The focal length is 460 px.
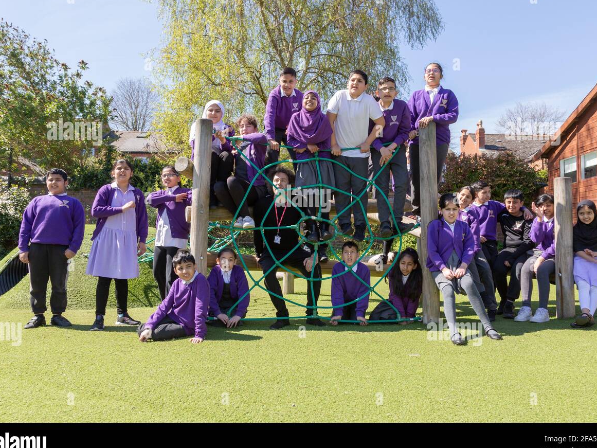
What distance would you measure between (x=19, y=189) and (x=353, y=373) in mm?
13168

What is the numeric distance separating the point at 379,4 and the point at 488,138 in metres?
25.1

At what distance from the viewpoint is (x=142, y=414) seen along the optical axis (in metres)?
2.27

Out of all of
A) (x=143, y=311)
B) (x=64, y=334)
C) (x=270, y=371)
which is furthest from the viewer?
(x=143, y=311)

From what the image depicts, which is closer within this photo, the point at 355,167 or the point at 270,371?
the point at 270,371

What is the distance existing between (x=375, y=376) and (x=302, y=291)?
15.8ft

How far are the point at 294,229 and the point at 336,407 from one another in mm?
2567

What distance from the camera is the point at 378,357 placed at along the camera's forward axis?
3347 mm

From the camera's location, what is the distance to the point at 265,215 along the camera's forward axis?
4683 mm

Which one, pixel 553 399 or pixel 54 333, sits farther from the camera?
pixel 54 333

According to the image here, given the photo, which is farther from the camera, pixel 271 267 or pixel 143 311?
pixel 143 311

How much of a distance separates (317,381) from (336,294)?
1990 millimetres

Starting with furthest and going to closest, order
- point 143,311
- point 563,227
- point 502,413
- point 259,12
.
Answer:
point 259,12 → point 143,311 → point 563,227 → point 502,413

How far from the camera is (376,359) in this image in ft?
10.8

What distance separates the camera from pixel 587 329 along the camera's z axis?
4223mm

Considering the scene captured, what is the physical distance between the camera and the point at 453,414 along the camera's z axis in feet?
7.42

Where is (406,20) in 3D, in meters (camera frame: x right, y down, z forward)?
(3.31, -6.22, 14.04)

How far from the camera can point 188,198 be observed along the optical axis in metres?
4.98

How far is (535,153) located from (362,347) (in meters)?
16.6

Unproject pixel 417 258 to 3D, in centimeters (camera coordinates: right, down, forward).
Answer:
(124, 36, 479)

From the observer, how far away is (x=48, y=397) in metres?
2.49

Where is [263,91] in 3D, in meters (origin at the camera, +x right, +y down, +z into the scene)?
(-1.04, -3.92, 13.66)
